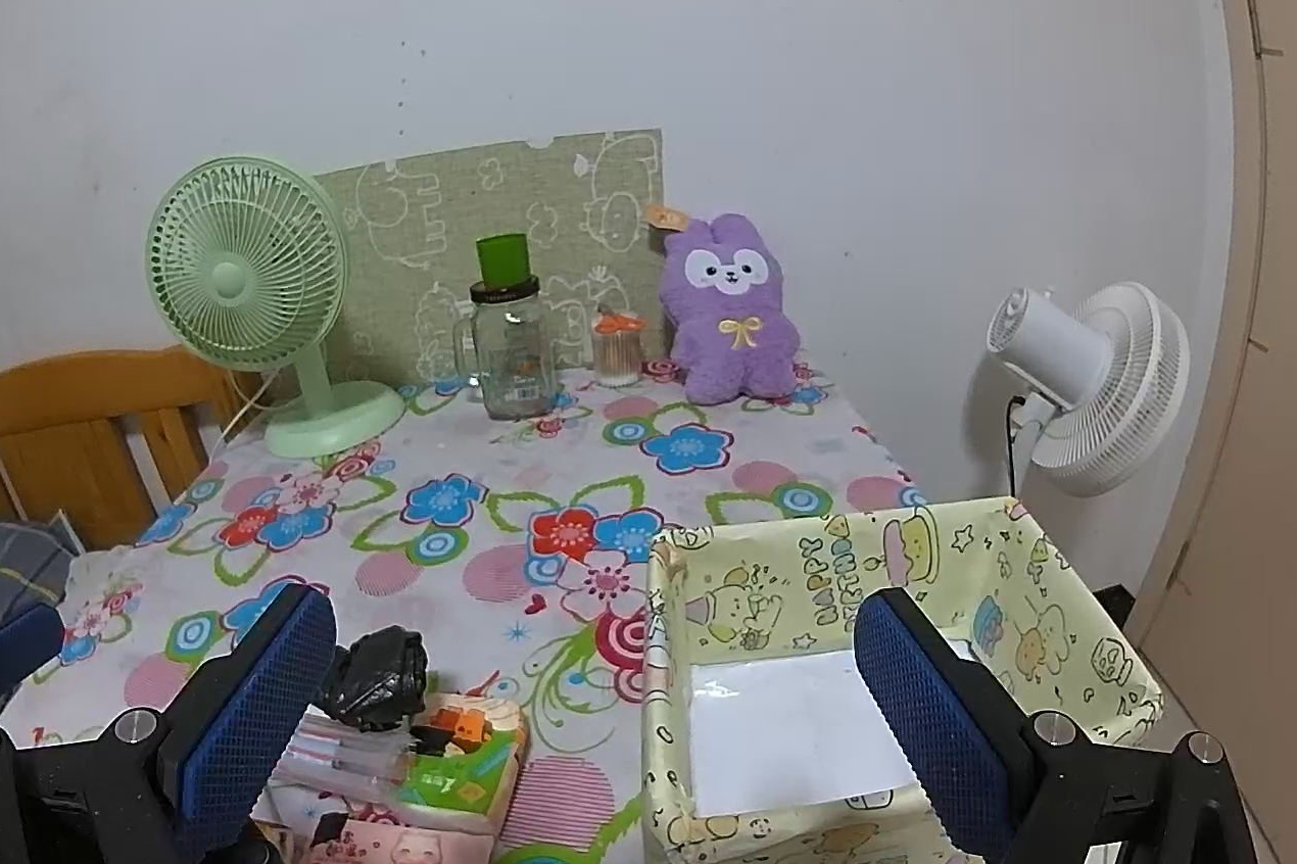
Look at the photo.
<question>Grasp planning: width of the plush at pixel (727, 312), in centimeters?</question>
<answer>12.5 centimeters, roughly.</answer>
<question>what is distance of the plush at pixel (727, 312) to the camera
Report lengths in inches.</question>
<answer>The camera is 24.9 inches from the plush at pixel (727, 312).</answer>
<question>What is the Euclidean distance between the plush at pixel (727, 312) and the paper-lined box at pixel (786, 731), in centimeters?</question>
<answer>Best guess: 44.7 centimeters.</answer>
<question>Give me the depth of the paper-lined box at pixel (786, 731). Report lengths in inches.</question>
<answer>Roughly 10.7 inches.</answer>
